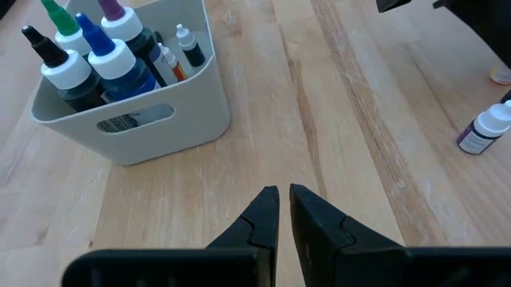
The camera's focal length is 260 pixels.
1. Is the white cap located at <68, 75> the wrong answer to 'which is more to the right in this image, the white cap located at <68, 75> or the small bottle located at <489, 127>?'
Yes.
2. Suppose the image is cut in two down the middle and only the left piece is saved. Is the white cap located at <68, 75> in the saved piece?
Yes.
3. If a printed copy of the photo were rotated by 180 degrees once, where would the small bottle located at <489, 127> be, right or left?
Left.
